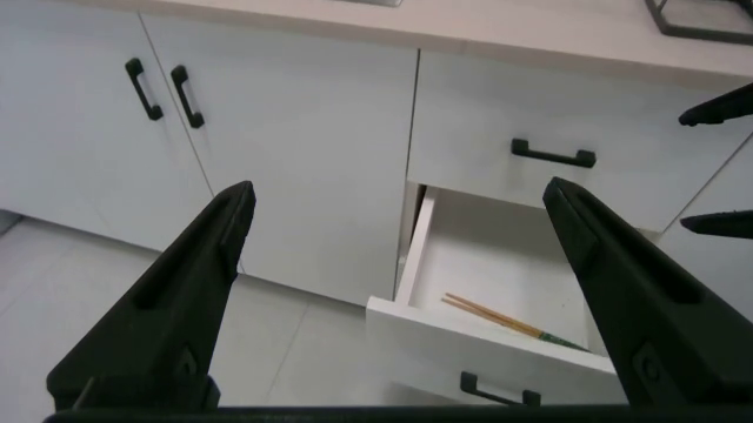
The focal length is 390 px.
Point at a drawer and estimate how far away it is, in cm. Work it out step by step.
Position in the image: (490, 101)
Edges: (414, 124), (720, 166)
Apparent size = sqrt((720 - 414)**2 + (166 - 124)**2) = 309 px
Physical size ~ 37.2 cm
Distance = focal length * physical size / apparent size = 390 * 37.2 / 309 = 47.0 cm
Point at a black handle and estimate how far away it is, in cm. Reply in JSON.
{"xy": [584, 160], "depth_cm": 48.1}
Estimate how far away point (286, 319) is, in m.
0.972
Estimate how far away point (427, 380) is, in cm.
56.1
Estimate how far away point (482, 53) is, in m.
0.421
